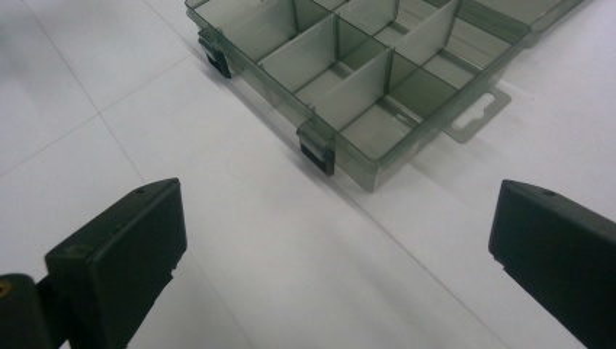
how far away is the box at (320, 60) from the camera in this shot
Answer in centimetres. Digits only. 22.5
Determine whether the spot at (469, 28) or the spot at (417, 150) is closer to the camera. spot at (417, 150)
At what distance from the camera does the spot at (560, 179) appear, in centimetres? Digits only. 17.8
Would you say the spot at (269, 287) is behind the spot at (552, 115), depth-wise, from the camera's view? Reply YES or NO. NO
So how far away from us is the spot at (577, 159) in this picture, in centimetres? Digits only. 18.2
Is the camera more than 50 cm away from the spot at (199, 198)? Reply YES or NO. NO
